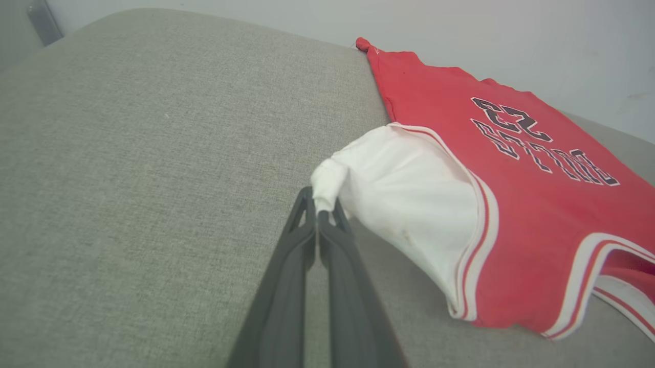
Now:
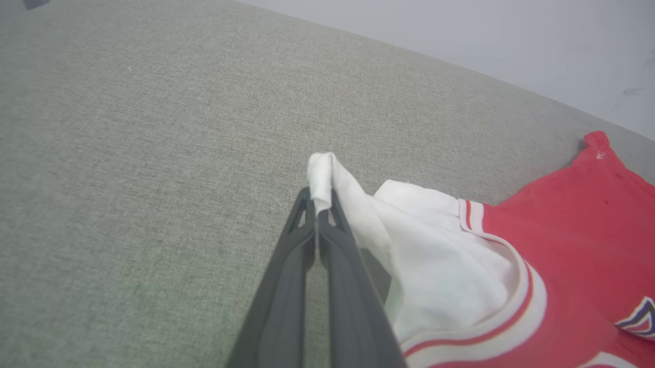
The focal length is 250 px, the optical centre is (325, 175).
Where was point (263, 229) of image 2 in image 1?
[318, 283]
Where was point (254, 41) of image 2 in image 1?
[279, 75]
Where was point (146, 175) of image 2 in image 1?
[203, 234]
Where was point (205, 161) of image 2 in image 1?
[255, 215]
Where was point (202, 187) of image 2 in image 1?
[256, 244]
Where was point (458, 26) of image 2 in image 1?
[467, 37]
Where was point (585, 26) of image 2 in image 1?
[593, 35]
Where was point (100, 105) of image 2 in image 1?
[145, 160]
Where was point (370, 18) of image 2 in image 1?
[379, 31]
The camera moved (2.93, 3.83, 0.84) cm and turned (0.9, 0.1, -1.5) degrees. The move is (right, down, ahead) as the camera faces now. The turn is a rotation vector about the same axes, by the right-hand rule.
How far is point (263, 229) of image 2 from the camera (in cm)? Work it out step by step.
In image 1: (318, 283)
Lens distortion: small
Corrected for the turn = (318, 283) rotated by (-0.9, -0.1, 1.5) degrees = (315, 287)
Shift in y = 287 - 229 = 58 px
Pixels from centre = 287 - 175 = 112 px
Depth = (focal length * move down - pixels from centre * move ahead) / shift = (250 * 3.83 - 112 * 0.84) / 58 = (957.5 - 94.08) / 58 = 863.42 / 58 = 14.9 cm
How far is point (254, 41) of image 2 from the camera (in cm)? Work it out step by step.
In image 1: (279, 75)
Lens distortion: small
Corrected for the turn = (279, 75) rotated by (-0.9, -0.1, 1.5) degrees = (281, 78)
Shift in y = 78 - 41 = 37 px
Pixels from centre = 78 - 175 = -97 px
Depth = (focal length * move down - pixels from centre * move ahead) / shift = (250 * 3.83 - (-97) * 0.84) / 37 = (957.5 - (-81.48)) / 37 = 1038.98 / 37 = 28.1 cm
